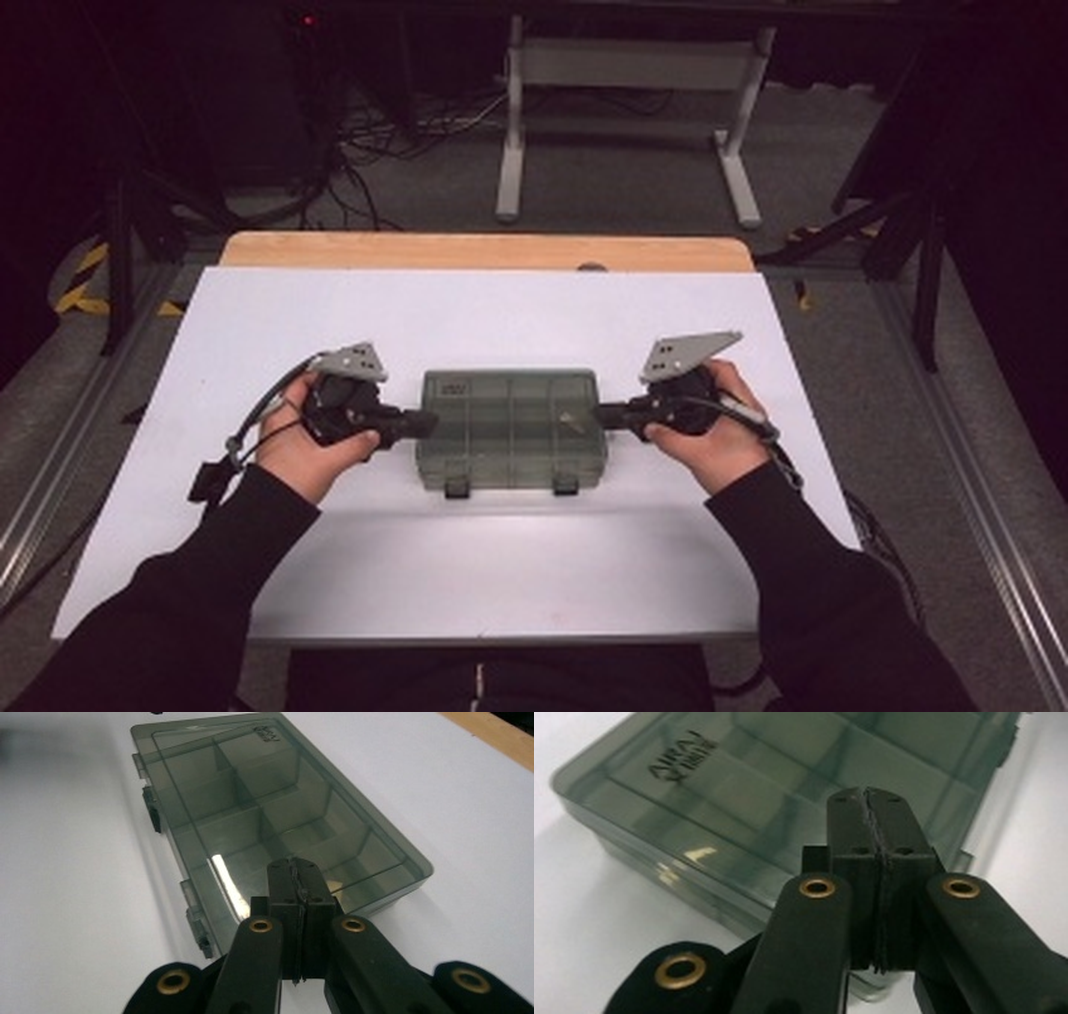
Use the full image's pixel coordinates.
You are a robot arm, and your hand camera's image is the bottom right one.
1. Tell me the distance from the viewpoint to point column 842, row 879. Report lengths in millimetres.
The depth of point column 842, row 879 is 81 mm.
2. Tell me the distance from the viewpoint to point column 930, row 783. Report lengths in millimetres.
The depth of point column 930, row 783 is 176 mm.
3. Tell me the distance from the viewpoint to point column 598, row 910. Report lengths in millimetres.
The depth of point column 598, row 910 is 177 mm.
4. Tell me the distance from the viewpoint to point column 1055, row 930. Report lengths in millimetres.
The depth of point column 1055, row 930 is 195 mm.
